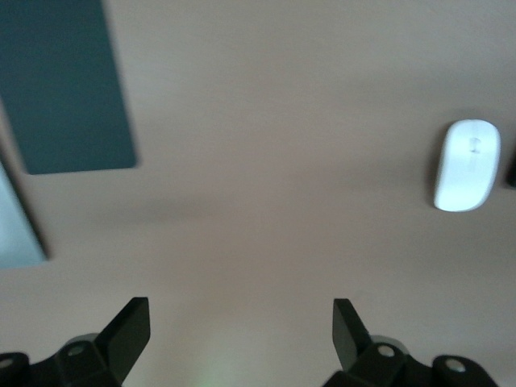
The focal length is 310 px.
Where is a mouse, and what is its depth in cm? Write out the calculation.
Location: (467, 165)
Edges: (461, 211), (475, 119)
Apparent size = sqrt((475 - 461)**2 + (211 - 119)**2) = 93 px
Physical size ~ 10.8 cm
Depth = focal length * physical size / apparent size = 310 * 10.8 / 93 = 36.0 cm
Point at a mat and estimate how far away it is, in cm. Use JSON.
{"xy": [68, 89], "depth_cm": 37.3}
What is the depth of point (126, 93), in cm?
37.3
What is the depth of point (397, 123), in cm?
36.9
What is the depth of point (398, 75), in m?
0.351
